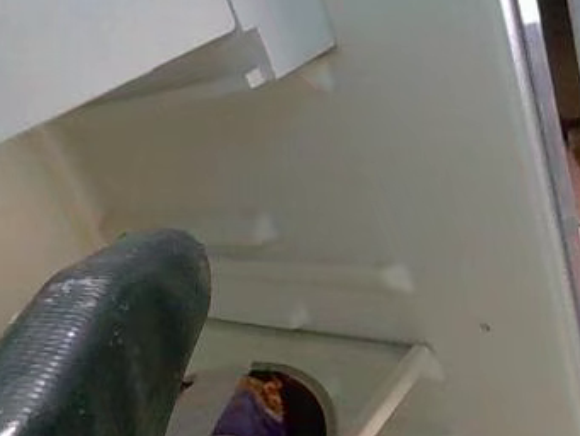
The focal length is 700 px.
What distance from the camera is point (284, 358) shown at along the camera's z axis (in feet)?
1.46

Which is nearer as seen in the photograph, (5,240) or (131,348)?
(131,348)

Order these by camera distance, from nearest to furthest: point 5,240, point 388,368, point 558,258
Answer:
point 558,258 → point 388,368 → point 5,240

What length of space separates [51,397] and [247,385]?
0.31m

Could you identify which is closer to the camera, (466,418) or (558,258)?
(558,258)

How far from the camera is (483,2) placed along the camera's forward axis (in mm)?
265

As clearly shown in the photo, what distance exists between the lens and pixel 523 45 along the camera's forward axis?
0.27 m

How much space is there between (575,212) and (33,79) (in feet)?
0.72

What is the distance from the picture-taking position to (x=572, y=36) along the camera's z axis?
0.827 feet

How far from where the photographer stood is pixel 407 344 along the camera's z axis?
39.7 cm

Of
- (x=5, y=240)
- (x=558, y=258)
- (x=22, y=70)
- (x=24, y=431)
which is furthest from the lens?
(x=5, y=240)

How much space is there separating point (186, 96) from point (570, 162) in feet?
0.56

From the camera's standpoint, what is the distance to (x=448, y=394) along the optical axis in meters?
0.40

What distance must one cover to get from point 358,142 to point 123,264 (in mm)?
265

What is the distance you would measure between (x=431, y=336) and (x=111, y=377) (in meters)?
0.33

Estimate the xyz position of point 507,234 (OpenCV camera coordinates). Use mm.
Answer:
(103, 8, 316)

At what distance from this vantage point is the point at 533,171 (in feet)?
0.95

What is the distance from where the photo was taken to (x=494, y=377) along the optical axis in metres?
0.37

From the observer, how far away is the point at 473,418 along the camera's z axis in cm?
39.7

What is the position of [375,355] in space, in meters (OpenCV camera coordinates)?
(0.051, 0.081, 0.403)

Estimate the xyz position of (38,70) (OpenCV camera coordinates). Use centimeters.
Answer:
(-7.8, -4.6, 22.6)

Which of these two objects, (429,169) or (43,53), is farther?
(429,169)

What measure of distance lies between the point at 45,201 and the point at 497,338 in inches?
12.71
